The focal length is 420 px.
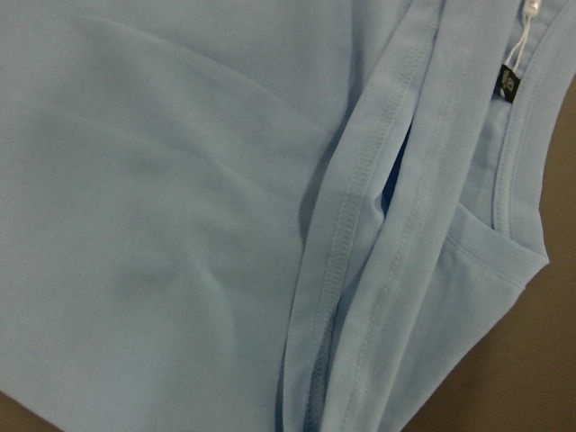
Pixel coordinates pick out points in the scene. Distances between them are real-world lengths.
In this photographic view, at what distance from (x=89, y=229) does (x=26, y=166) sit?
0.153 ft

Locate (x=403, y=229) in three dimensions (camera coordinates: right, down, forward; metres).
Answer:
(0.053, 0.007, 0.193)

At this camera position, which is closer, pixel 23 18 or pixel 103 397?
pixel 103 397

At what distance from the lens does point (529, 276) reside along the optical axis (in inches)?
7.91

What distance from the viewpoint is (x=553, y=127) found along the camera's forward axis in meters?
0.22

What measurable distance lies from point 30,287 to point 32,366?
0.04m

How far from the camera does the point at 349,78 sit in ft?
0.71

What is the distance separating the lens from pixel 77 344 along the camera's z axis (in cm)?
19.4

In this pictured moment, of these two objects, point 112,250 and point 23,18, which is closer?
point 112,250

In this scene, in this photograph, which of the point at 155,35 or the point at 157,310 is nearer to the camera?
the point at 157,310

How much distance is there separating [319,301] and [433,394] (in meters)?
0.07

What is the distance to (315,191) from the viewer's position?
0.21 metres

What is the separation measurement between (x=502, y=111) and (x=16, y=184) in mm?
251

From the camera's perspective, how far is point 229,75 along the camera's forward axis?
0.712 feet

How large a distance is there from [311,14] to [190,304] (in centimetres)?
16.3

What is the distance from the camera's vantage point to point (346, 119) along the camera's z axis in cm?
21.4

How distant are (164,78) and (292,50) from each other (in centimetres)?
6.8

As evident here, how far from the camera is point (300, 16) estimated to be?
0.729 feet

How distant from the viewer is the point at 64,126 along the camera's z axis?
0.21 metres

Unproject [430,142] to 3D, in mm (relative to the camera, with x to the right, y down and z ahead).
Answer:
(69, -35, 202)

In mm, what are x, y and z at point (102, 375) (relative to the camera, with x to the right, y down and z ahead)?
(-86, 74, 192)
